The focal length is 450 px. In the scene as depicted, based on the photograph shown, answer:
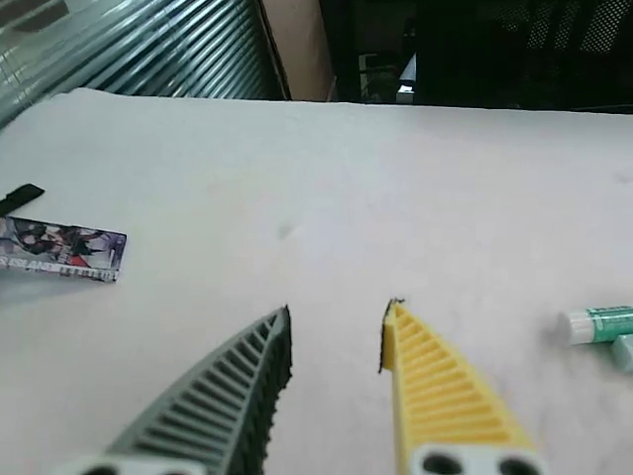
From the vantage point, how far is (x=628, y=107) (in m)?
0.56

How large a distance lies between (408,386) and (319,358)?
0.587 feet

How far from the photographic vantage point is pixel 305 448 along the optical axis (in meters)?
0.24

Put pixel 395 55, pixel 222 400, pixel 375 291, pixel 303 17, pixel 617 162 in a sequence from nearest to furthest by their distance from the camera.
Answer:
pixel 222 400, pixel 375 291, pixel 617 162, pixel 303 17, pixel 395 55

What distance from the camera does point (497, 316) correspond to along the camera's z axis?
0.927ft

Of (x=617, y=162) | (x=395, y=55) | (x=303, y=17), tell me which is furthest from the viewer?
(x=395, y=55)

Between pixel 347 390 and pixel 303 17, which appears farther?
pixel 303 17

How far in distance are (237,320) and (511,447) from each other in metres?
0.24

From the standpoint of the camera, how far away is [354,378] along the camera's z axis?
263mm

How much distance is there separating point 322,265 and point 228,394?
0.772ft

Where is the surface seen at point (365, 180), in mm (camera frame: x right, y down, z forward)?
(43, -50, 392)

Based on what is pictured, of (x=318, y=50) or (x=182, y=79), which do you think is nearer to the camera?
(x=182, y=79)

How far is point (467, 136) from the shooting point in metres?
0.42

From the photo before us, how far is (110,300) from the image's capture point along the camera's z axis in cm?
32.6

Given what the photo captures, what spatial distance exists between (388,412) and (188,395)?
7.04 inches

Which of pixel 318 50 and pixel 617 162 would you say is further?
pixel 318 50

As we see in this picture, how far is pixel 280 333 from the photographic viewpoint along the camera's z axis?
11.8 centimetres

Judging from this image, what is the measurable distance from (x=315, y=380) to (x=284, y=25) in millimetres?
938

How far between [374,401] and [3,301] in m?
0.28

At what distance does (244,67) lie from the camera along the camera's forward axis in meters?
1.05

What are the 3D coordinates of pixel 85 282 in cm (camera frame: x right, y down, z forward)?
(-17.6, 3.4, 34.2)

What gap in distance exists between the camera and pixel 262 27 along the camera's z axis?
3.132 feet

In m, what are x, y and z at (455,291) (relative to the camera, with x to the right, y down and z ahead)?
(0.093, 0.036, 0.300)
